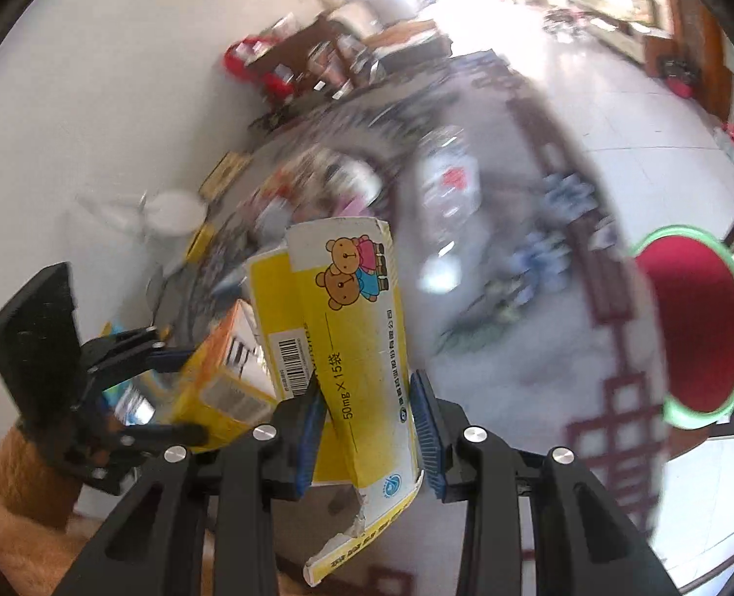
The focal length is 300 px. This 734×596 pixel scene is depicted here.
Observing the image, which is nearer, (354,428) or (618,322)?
(354,428)

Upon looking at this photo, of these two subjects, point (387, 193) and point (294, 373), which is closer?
point (294, 373)

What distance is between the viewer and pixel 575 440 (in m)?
0.161

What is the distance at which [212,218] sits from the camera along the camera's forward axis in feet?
2.112

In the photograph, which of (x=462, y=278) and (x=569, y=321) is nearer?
(x=569, y=321)

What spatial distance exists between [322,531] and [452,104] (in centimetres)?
59.1

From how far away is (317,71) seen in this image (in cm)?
86.5

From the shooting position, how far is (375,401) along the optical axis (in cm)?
10.0

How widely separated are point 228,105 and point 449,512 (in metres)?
1.334

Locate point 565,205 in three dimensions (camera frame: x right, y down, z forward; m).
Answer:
(0.198, -0.094, 0.242)

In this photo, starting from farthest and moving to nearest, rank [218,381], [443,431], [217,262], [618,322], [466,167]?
1. [217,262]
2. [466,167]
3. [618,322]
4. [218,381]
5. [443,431]

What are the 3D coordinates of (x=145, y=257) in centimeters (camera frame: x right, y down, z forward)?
(-59.2, -11.1, 63.9)

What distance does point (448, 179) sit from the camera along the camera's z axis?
0.853 ft

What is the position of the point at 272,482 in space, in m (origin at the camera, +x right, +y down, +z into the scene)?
(-0.023, 0.045, 0.061)

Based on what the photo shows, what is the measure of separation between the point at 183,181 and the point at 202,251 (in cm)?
38.5

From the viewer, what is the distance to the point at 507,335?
0.737ft

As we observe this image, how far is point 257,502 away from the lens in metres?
0.051

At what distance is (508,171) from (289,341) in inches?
12.15

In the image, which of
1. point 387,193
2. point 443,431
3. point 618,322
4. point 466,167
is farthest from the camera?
point 387,193

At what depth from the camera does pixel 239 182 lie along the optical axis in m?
0.658

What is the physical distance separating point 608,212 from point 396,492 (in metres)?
0.299

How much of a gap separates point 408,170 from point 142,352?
36.0 centimetres

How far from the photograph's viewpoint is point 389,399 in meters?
0.102
